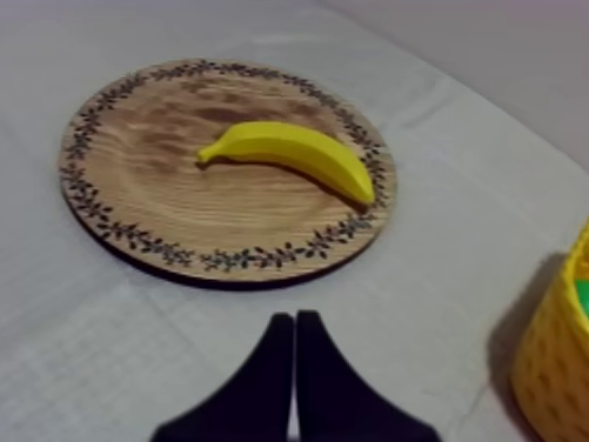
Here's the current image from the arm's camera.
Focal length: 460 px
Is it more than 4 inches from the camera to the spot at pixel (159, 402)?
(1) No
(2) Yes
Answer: 2
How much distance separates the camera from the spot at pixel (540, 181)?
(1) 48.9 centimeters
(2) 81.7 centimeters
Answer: 1
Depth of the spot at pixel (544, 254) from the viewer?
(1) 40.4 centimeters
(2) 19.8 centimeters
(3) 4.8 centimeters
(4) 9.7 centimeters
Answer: 1
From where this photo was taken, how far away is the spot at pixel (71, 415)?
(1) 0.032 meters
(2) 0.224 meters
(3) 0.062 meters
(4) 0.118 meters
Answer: 2
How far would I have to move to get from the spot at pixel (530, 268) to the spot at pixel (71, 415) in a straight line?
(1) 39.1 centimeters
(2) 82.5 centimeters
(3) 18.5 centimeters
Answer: 1
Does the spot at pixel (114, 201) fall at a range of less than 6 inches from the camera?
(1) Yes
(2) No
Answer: 2
